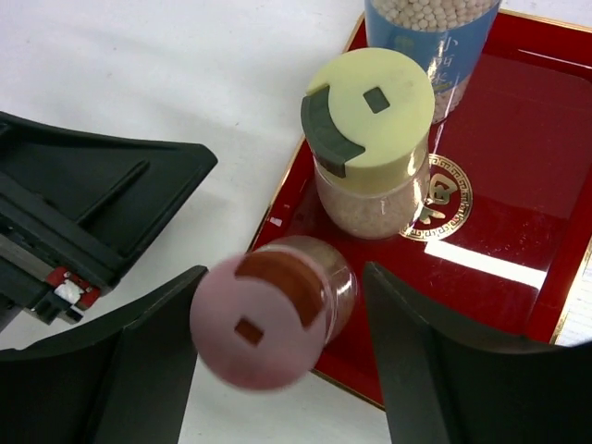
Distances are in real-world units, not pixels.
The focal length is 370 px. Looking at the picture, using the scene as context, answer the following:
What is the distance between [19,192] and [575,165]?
0.270 meters

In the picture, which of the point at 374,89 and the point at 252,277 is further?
the point at 374,89

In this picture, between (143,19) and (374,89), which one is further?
(143,19)

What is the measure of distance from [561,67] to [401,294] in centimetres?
21.1

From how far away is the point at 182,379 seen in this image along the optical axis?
0.378 feet

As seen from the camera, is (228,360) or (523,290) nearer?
(228,360)

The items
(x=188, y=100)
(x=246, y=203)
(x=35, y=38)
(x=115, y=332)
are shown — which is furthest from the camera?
(x=35, y=38)

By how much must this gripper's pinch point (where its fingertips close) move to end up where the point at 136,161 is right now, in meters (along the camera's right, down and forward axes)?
(-0.066, -0.047, 0.010)

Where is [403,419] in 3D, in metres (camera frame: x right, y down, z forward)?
(0.029, 0.052, 0.097)

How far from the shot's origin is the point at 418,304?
9.6 centimetres

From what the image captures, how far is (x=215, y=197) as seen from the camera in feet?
0.833

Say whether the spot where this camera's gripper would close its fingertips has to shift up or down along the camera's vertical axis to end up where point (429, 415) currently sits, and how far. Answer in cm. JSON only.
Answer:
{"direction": "down", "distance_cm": 2.2}

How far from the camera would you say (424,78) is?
4.93 inches

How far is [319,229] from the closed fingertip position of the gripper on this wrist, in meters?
0.088

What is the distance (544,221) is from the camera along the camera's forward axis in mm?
206

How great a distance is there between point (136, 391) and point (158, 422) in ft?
0.062

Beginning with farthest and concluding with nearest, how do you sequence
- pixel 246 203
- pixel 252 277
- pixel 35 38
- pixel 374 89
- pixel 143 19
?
pixel 35 38, pixel 143 19, pixel 246 203, pixel 374 89, pixel 252 277

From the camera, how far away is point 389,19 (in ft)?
0.485

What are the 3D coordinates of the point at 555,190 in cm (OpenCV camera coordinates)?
(14.9, -2.0, 20.8)

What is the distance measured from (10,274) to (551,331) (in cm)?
24.3

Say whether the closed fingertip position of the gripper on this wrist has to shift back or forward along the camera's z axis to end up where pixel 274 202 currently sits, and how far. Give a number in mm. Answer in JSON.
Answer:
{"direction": "forward", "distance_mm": 75}

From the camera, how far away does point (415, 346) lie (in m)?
0.086

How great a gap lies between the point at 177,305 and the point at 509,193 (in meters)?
0.196

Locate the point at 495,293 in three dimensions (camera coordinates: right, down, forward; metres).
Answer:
(0.112, 0.039, 0.205)

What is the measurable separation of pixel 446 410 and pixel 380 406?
5.35 inches

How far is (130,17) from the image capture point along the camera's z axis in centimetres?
30.9

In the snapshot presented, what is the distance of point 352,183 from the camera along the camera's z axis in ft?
0.468
